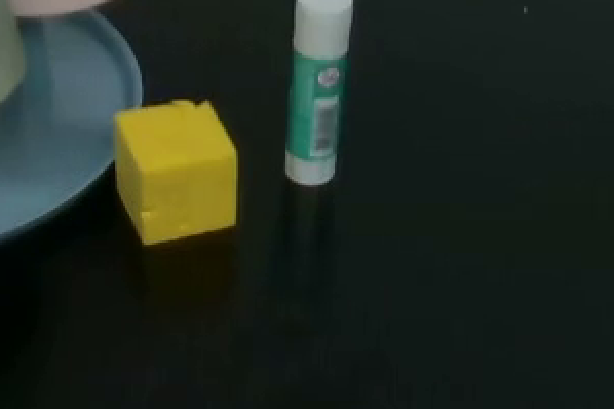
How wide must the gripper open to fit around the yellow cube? Approx. 3.8 cm.
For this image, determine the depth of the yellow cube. Approx. 37.2 cm.
